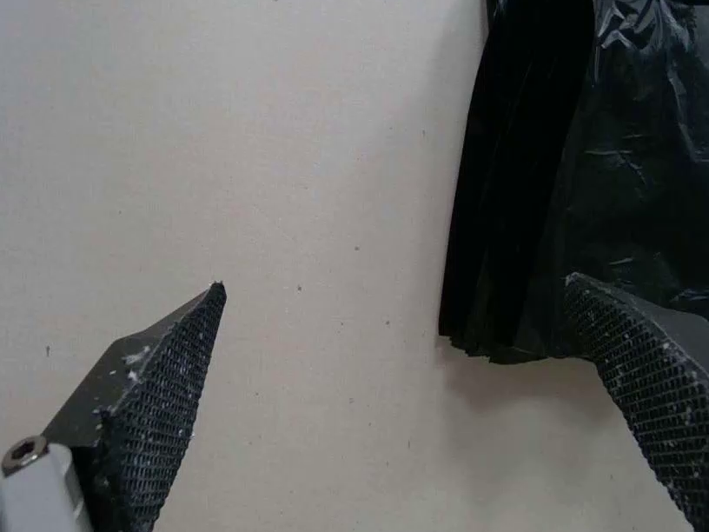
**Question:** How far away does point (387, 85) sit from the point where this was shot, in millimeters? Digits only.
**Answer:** 470

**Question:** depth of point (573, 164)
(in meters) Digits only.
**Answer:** 0.393

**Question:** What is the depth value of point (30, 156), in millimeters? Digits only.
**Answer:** 436

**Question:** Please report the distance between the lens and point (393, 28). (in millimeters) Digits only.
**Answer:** 463

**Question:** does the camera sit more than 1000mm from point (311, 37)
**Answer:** no

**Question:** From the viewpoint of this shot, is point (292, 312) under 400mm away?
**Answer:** no

